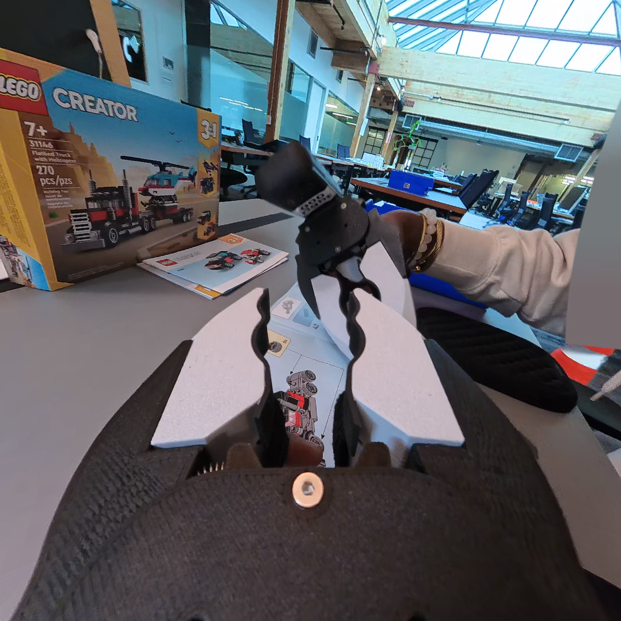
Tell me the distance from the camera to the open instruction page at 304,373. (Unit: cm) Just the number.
24

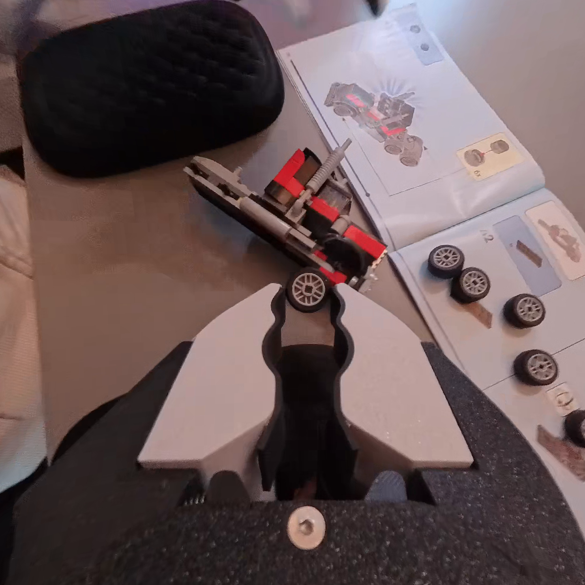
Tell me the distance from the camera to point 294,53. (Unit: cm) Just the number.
27

